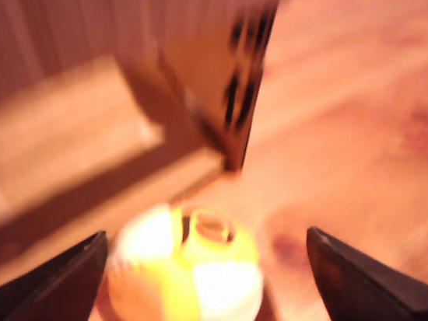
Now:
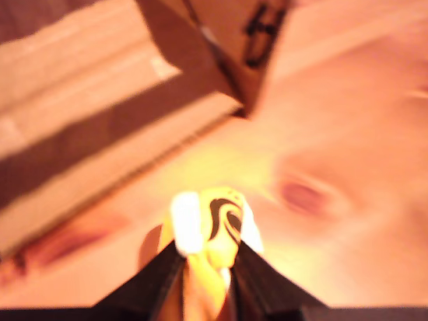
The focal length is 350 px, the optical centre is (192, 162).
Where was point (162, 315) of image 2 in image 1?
on the gripper
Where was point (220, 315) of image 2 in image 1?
moved
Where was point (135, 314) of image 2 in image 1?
on the gripper
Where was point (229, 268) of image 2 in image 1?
moved
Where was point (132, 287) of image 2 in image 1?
on the gripper
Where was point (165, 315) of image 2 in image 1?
on the gripper
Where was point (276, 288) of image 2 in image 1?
on the gripper
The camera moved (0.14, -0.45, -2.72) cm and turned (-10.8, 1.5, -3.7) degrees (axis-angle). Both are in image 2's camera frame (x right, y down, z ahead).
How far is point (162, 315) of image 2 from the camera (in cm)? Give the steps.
In image 1: it moves with the camera, so can't triangulate
Depth by eye ≈ 7.8 cm
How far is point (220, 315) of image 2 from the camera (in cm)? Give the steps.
In image 1: it moved, so can't triangulate
Depth by eye ≈ 9.3 cm
